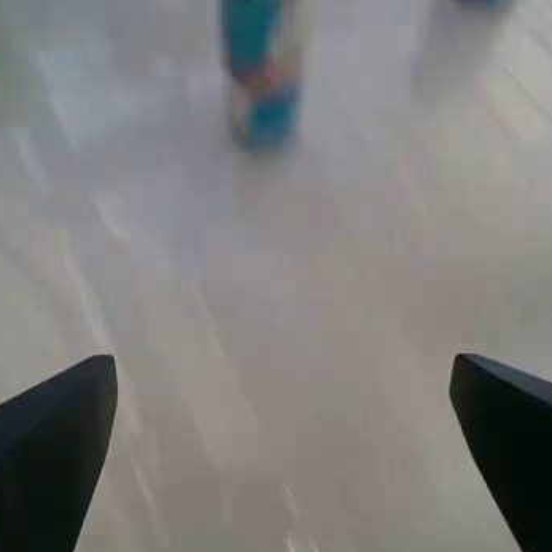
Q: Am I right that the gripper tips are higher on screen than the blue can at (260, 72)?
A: No.
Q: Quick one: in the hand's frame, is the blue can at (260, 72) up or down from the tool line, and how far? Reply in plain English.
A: The blue can at (260, 72) is 0.068 m up.
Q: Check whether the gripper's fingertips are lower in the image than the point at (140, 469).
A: No.
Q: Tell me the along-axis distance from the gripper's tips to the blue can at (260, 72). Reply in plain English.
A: Approx. 0.243 m.
